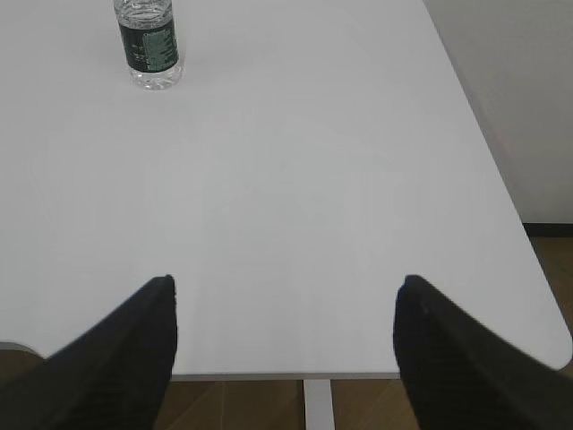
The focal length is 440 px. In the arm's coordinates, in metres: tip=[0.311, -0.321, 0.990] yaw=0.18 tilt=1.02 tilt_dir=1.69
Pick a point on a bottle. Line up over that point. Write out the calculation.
Bottle: at (146, 20)
Spot straight below the gripper: (251, 415)
Gap right in the image ≈ -0.119 m
Gap up in the image ≈ 0.363 m
Image right, in the arm's axes = (cos(yaw), sin(yaw)) = (cos(0.18), sin(0.18)) = (0.984, 0.179)
Image up, in the arm's axes = (-sin(yaw), cos(yaw)) = (-0.179, 0.984)
Move = gap right × image right + gap up × image up = -0.119 × (0.984, 0.179) + 0.363 × (-0.179, 0.984) = (-0.182, 0.336) m
New position = tip + move = (0.311, -0.321) + (-0.182, 0.336) = (0.129, 0.015) m
Distance to move = √((-0.182)² + 0.336²) = 0.382 m
Lined up already (within 0.02 m)? 0.382 ≥ 0.02, so no
